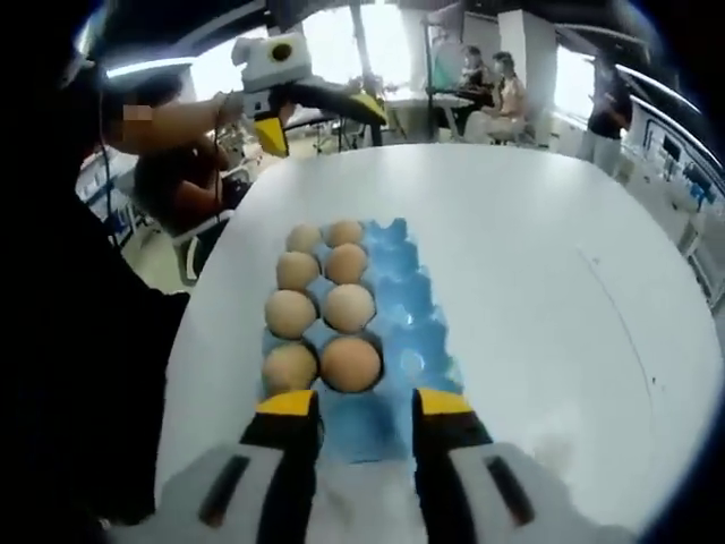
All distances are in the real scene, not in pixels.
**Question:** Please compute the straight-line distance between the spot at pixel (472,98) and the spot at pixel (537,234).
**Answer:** About 2054 mm, straight-line.

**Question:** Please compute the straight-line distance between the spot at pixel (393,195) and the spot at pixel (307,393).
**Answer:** About 330 mm, straight-line.

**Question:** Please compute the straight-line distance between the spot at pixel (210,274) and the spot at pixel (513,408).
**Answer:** About 387 mm, straight-line.

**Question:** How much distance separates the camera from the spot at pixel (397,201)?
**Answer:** I'd say 349 mm.

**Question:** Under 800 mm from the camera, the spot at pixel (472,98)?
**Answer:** No.

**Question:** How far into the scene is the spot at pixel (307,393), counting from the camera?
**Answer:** Roughly 100 mm from the viewpoint.

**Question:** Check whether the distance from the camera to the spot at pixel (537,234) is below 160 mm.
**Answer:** No.

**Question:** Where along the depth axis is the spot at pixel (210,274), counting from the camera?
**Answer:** I'd estimate 292 mm.

